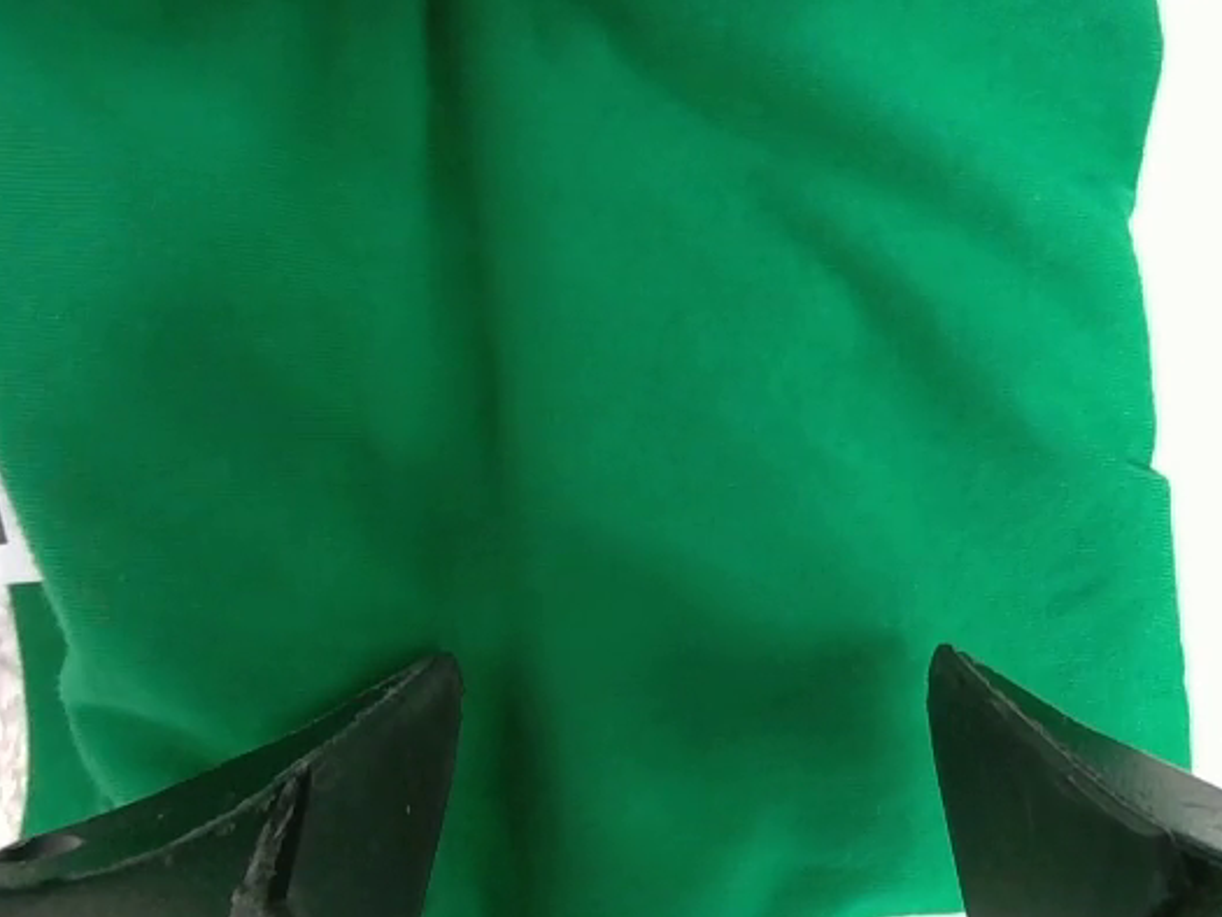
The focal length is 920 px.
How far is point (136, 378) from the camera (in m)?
0.131
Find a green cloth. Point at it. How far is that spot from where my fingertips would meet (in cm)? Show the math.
Where the fingertips would meet: pixel (689, 671), depth ≈ 14.9 cm
Green cloth: pixel (664, 357), depth ≈ 14.5 cm
Ahead = object depth − fingertip depth = 14.5 − 14.9 = -0.4 cm
Right of the fingertips ≈ -0.4 cm
Down from the fingertips ≈ -5.0 cm
Total distance = √(ahead² + right² + down²) = √((-0.4)² + (-0.4)² + (-5.0)²) = 5.0 cm
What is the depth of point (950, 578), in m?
0.161
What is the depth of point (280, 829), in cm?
8.6
